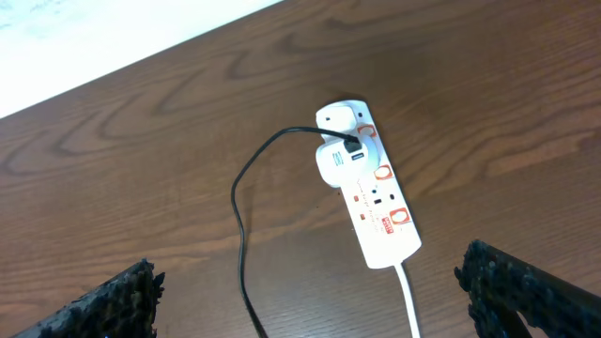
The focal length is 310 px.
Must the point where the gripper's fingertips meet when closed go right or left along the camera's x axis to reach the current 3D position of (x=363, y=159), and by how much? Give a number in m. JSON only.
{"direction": "right", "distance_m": 0.073}

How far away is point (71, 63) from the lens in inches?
18.97

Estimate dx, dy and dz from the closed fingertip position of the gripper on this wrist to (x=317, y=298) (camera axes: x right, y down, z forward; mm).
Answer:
(24, 122, 272)

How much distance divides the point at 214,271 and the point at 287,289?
0.102 m

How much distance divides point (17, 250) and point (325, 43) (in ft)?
1.898

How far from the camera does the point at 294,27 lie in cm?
45.7

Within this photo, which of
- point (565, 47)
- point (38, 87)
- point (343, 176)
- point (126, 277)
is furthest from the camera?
point (38, 87)

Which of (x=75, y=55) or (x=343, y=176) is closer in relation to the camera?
(x=343, y=176)

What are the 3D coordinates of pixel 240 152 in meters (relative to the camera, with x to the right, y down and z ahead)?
(-0.080, -0.022, 0.432)

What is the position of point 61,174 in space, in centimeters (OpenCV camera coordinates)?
(-38.7, 1.0, 49.4)

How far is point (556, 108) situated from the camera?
0.353 meters

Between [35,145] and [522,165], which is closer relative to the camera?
[522,165]

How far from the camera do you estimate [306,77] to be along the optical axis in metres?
0.434

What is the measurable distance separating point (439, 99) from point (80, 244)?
0.554 meters

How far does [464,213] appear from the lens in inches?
13.85

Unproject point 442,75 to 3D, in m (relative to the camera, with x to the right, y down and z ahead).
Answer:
(0.187, -0.119, 0.392)

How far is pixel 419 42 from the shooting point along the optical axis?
40.8cm

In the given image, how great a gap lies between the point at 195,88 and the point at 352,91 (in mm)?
241

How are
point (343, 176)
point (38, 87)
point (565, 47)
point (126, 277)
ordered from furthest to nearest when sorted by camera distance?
point (38, 87), point (565, 47), point (343, 176), point (126, 277)

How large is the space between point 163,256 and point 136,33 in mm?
337

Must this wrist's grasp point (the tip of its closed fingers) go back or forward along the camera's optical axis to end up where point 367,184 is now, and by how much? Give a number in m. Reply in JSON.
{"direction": "forward", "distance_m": 0.264}

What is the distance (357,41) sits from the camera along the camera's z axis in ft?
1.406

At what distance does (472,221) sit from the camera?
1.141ft

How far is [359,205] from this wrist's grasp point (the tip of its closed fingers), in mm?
274

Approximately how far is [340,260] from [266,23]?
36.5 cm

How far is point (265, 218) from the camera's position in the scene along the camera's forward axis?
1.325 ft

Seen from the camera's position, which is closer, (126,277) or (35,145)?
(126,277)
